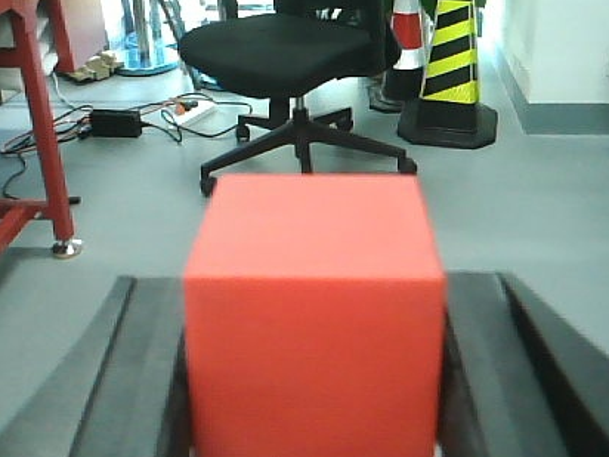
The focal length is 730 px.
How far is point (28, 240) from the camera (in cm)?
201.1
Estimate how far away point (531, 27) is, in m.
2.38
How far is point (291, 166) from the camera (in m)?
2.32
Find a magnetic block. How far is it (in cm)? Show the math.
Pixel: (317, 324)
Edge pixels: (185, 325), (444, 331)
Apparent size = sqrt((444 - 185)^2 + (331 - 325)^2) = 259 px
Real size: about 3.1 cm
Distance from the camera = focal length * real size / apparent size = 730 * 3.1 / 259 = 8.7 cm
